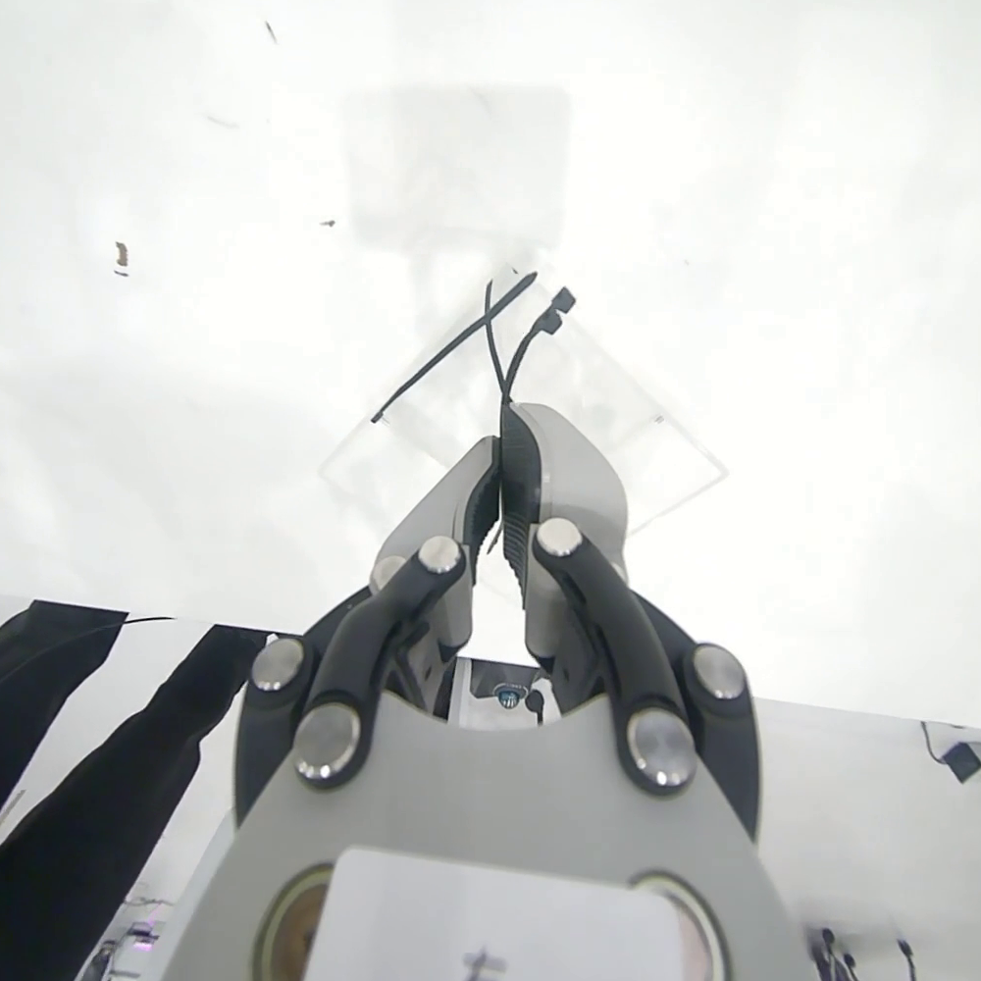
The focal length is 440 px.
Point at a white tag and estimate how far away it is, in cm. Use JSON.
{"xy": [401, 917], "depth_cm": 4.2}
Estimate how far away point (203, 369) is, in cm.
17.4
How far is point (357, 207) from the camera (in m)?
0.14
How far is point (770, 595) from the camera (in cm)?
21.7
